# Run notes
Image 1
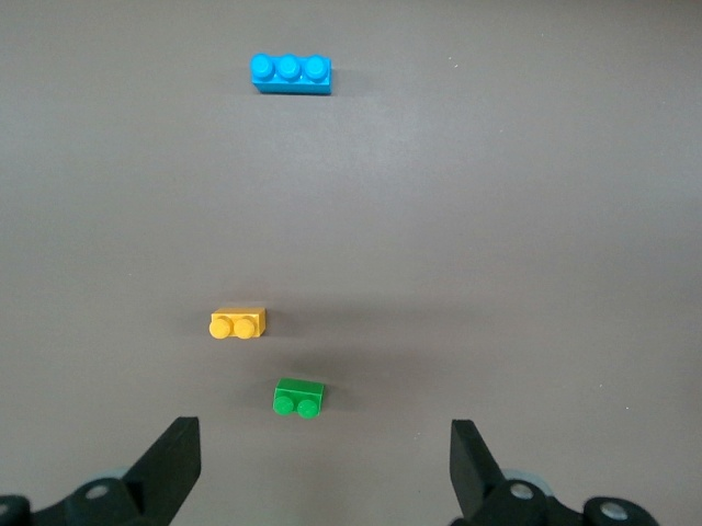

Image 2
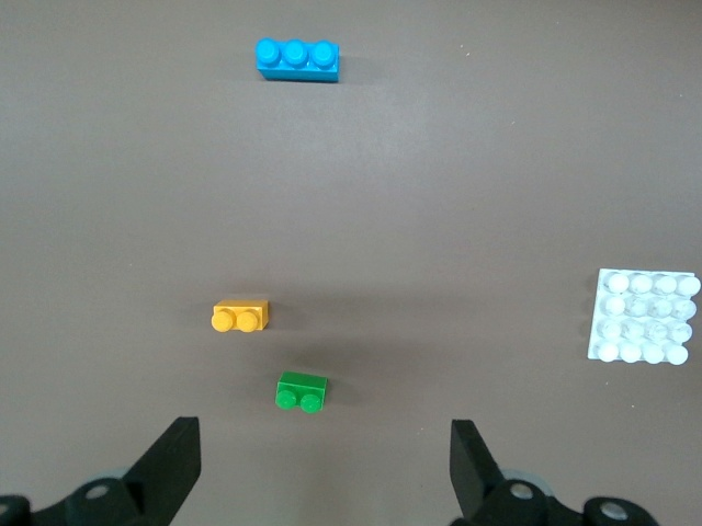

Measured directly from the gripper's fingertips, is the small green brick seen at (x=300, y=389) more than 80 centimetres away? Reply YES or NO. NO.
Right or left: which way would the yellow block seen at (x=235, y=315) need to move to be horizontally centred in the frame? Right.
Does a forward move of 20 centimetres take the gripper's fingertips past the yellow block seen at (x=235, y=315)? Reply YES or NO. NO.
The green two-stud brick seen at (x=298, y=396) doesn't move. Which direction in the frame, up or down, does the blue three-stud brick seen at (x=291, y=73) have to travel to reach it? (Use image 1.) Down.
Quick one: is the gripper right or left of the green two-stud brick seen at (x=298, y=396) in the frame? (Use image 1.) Right.
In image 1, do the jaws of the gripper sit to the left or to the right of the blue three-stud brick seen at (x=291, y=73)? Right.
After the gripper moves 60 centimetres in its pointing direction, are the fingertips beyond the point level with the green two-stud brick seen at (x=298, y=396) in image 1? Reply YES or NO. YES.
